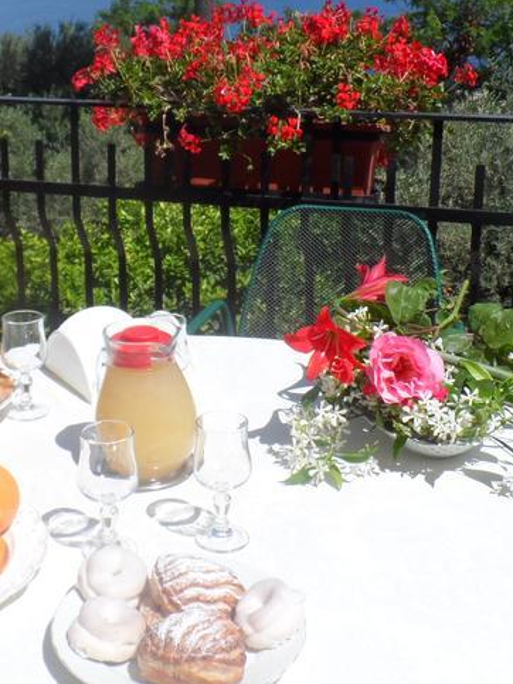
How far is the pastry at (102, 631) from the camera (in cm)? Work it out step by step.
Opposite edges: (68, 629), (144, 629)
Physical size ≈ 8.6 cm
Size in the image = 144 - 68 = 76 px
Focal length ≈ 950 px
Distance from the camera = focal length · physical size / size in the image = 950 · 8.6 / 76 = 107.5 cm
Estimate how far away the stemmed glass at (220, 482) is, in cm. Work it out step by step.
Opposite edges: (226, 411), (219, 553)
Physical size ≈ 20.1 cm
Size in the image = √((226 - 219)² + (553 - 411)²) = 142 px
Distance from the camera = focal length · physical size / size in the image = 950 · 20.1 / 142 = 134.5 cm
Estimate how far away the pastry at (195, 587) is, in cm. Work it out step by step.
Opposite edges: (145, 588), (245, 588)
Physical size ≈ 11.9 cm
Size in the image = 245 - 145 = 100 px
Distance from the camera = focal length · physical size / size in the image = 950 · 11.9 / 100 = 113.0 cm
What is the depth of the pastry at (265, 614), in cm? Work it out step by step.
Opposite edges: (269, 578), (269, 650)
Physical size ≈ 8.3 cm
Size in the image = 650 - 578 = 72 px
Distance from the camera = focal length · physical size / size in the image = 950 · 8.3 / 72 = 109.5 cm
